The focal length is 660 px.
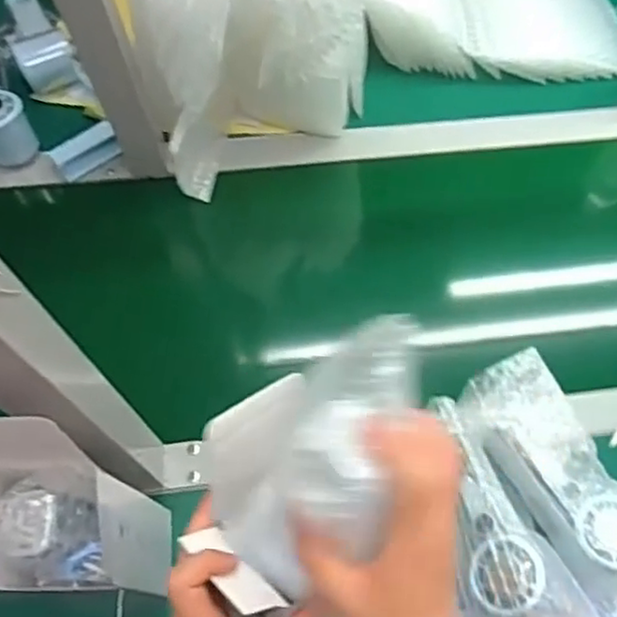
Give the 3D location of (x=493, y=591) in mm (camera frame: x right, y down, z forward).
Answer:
(139, 211, 480)

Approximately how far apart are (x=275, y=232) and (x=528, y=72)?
38.9cm

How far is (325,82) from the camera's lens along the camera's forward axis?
659mm

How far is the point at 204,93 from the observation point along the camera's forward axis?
1.980ft

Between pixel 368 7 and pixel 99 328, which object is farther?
pixel 99 328

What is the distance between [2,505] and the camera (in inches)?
16.63

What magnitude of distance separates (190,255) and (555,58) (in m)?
0.531

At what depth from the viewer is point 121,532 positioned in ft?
1.445

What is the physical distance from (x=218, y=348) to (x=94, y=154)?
1.145ft

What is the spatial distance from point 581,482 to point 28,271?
69.5 cm

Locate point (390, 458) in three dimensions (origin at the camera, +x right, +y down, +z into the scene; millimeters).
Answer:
(39, 70, 306)

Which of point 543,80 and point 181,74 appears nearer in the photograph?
point 181,74

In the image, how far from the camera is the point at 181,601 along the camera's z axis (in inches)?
14.04

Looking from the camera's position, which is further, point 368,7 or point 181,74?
point 368,7

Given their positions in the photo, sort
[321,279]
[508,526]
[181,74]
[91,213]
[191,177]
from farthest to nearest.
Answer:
[321,279] → [91,213] → [191,177] → [181,74] → [508,526]

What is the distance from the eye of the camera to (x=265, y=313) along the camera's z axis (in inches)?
38.55

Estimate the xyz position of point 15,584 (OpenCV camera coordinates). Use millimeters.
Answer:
(-172, 164, 415)

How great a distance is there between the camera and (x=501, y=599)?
47.6 centimetres

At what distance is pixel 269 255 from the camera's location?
37.23 inches

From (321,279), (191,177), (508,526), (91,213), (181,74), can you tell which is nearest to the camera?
(508,526)

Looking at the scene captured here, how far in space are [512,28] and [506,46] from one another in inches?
1.11

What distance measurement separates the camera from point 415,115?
0.847 m

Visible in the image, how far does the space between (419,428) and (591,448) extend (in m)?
0.269
